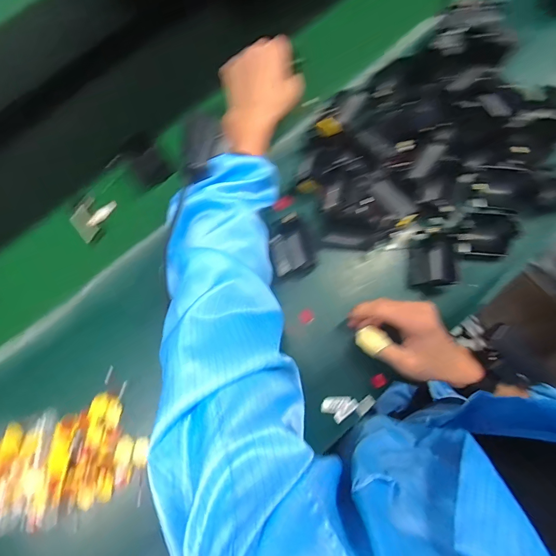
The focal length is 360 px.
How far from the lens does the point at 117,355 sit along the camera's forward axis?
0.457m

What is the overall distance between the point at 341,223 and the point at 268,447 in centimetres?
31.0

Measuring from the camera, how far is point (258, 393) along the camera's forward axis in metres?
0.258

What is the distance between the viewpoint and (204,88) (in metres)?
0.689

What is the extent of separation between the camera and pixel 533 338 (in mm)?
970

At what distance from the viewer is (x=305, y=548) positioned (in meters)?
0.172

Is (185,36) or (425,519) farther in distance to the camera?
(185,36)

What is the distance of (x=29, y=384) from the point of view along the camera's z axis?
457 millimetres

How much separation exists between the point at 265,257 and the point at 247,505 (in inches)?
9.03

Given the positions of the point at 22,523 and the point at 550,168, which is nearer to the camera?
the point at 22,523

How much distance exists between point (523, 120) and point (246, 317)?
17.33 inches

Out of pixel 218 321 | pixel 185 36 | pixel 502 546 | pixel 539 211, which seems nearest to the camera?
pixel 502 546

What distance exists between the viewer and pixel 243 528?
187 millimetres

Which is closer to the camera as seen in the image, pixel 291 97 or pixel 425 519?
pixel 425 519

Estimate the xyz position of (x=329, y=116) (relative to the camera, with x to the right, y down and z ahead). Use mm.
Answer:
(70, -220, 488)

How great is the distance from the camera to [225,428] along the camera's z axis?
0.230m

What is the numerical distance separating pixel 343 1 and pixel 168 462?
0.813m

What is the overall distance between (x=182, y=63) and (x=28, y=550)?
29.96 inches

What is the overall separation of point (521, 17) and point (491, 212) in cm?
55.3

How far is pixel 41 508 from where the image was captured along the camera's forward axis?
41.8 centimetres

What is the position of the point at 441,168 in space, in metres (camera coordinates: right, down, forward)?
(0.212, -0.142, 0.464)

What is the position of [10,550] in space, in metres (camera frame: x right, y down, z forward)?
(-0.305, 0.310, 0.408)

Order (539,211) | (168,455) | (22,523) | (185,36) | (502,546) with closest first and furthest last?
(502,546), (168,455), (22,523), (539,211), (185,36)
